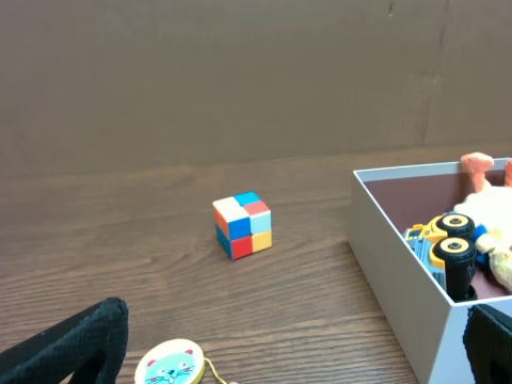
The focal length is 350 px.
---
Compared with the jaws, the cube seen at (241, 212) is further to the left in the image.
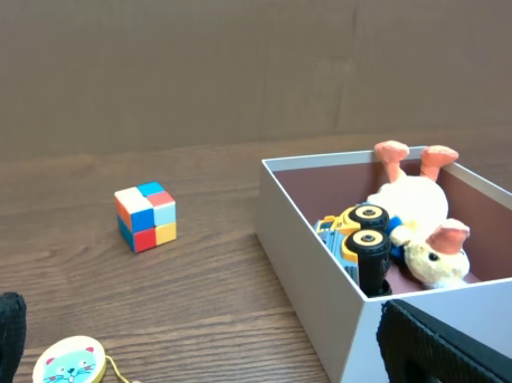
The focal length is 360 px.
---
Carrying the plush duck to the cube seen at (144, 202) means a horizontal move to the left in the frame.
